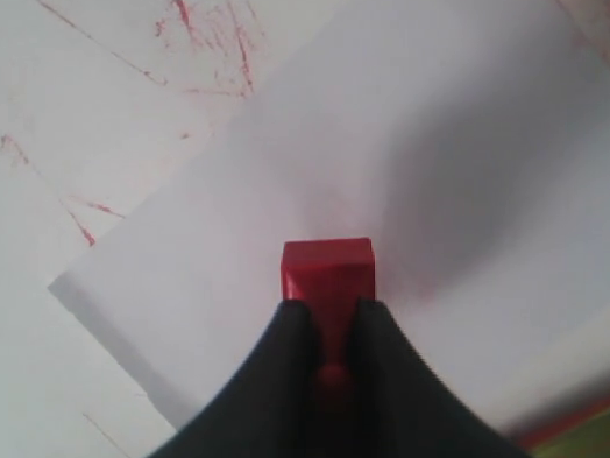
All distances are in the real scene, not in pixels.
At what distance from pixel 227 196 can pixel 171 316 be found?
0.04 metres

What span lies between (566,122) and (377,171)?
2.01 inches

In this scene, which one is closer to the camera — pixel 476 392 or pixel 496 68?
pixel 496 68

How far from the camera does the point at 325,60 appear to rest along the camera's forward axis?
148 mm

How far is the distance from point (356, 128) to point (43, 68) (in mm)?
84

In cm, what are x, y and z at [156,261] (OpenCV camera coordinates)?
(-4.2, 0.9, 16.4)

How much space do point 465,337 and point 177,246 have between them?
0.09 metres

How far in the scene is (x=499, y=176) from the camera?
0.501ft

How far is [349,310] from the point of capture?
114 millimetres

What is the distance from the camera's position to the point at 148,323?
0.17 meters

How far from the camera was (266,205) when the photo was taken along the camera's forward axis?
15.8 cm

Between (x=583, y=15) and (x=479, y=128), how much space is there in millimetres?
38

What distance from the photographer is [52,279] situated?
6.59 inches

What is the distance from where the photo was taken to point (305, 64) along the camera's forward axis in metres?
0.15

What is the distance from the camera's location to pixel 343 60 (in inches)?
5.81

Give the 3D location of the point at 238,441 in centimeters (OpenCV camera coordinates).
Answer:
(-0.8, 2.5, 7.2)

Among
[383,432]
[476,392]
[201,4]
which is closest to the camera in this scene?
[383,432]

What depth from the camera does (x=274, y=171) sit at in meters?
0.16

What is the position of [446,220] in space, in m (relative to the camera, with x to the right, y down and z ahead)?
(0.039, -0.002, 0.156)

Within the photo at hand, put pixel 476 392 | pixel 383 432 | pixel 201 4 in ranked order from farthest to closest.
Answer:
pixel 476 392 → pixel 201 4 → pixel 383 432

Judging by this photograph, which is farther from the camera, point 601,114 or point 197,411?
point 197,411

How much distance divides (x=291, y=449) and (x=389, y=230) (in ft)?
0.29
